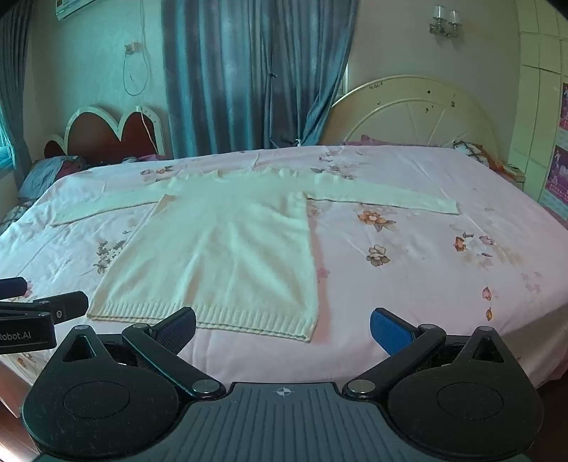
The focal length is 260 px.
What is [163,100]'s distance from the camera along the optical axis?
1674mm

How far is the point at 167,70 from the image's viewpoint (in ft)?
4.855

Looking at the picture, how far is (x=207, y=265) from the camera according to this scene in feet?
1.357

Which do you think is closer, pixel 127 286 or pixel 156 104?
pixel 127 286

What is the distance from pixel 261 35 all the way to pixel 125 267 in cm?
178.1

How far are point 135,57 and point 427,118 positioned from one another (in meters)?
2.406

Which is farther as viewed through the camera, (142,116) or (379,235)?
(142,116)

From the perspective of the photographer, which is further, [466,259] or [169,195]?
[169,195]

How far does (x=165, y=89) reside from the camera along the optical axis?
5.136 ft

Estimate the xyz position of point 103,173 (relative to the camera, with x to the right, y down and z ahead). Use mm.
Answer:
(-692, -278, 822)

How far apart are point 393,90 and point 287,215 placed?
5.897 ft

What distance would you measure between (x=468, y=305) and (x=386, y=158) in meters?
0.654

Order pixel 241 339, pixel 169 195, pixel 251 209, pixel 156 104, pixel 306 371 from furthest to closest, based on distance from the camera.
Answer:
pixel 156 104 → pixel 169 195 → pixel 251 209 → pixel 241 339 → pixel 306 371

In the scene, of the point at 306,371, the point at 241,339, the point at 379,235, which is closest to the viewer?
the point at 306,371

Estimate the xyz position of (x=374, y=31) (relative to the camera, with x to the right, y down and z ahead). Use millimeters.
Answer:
(676, -1602, 1410)

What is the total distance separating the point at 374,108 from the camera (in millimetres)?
1754

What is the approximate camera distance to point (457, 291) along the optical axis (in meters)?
0.343

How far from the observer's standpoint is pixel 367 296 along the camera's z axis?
1.166ft

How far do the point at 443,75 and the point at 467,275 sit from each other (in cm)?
213.8

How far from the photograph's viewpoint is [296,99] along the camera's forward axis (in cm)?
171.6

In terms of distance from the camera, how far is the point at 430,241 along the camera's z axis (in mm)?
451

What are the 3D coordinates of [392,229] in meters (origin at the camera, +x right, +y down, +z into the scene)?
(0.211, -0.033, 0.486)

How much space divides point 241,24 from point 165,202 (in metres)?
1.595
